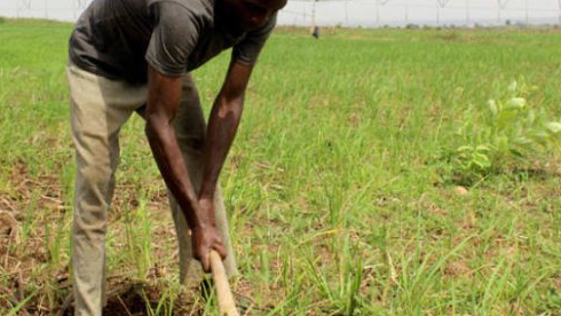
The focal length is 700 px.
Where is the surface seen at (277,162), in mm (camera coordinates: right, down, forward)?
(-16, 21, 3721)

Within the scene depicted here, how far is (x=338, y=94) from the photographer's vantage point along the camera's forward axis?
21.4 feet

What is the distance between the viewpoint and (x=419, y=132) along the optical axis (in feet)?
15.0

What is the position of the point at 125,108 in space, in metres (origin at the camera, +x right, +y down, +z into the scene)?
(-0.47, -0.15, 2.09)

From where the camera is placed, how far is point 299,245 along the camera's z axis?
2.39 m

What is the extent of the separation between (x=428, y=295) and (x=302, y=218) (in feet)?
3.63

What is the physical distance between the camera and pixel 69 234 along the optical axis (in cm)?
263

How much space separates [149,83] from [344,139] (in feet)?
8.02

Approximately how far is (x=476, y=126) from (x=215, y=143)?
97.6 inches

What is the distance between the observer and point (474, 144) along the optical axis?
155 inches

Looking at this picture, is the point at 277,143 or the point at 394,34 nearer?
the point at 277,143

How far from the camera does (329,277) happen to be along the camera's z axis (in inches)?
95.6

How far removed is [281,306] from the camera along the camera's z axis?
176 centimetres

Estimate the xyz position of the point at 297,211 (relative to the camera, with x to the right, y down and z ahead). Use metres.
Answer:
(0.07, 0.24, 3.12)

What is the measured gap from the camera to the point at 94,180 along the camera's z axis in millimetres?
1974

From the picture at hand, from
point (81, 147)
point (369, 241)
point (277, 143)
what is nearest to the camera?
point (81, 147)

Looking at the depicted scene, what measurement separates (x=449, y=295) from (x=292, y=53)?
1227 centimetres

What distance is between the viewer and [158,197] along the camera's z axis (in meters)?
3.40

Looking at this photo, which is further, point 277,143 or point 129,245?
point 277,143

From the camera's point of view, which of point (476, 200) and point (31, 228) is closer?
point (31, 228)

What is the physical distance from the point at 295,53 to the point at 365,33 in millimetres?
18466

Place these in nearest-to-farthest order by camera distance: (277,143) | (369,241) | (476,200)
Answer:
(369,241) < (476,200) < (277,143)

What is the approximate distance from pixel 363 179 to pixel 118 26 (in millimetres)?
1857
